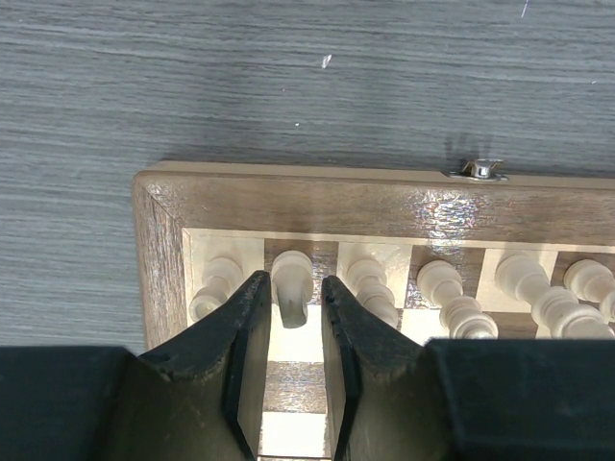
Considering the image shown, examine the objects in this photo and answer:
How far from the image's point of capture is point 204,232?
6.68 inches

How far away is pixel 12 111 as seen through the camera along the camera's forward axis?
0.177 meters

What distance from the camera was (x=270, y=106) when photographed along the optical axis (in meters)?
0.177

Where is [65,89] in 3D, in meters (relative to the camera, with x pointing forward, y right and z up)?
(0.174, -0.103, 0.060)

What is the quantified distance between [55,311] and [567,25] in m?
0.269

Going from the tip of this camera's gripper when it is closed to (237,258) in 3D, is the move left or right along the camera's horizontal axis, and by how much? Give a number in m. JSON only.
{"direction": "left", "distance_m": 0.024}

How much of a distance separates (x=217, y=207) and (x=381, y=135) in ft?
0.253

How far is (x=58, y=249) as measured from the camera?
7.83 inches

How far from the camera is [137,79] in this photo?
0.173 m

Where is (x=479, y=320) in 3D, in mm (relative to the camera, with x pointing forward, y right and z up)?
(136, 56, -29)

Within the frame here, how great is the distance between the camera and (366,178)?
6.58 inches

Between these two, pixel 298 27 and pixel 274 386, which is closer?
pixel 298 27

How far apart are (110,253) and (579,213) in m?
0.209

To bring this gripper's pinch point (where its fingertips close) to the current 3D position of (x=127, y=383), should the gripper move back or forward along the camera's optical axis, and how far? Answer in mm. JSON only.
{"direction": "back", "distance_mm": 113}

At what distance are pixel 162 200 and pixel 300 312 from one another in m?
0.071

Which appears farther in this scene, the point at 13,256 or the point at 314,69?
the point at 13,256

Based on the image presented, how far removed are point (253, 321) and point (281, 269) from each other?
6.7cm

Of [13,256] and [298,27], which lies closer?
[298,27]

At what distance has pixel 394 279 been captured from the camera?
17.7cm

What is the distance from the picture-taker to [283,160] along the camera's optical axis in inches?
7.28

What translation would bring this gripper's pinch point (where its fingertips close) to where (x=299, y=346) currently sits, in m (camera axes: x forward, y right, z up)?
(0.039, 0.001, -0.034)

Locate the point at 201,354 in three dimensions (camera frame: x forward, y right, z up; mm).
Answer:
(73, -19, -22)

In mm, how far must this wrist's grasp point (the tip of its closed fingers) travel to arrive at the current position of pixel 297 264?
17

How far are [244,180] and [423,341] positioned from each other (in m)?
0.106

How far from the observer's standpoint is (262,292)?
0.408 feet
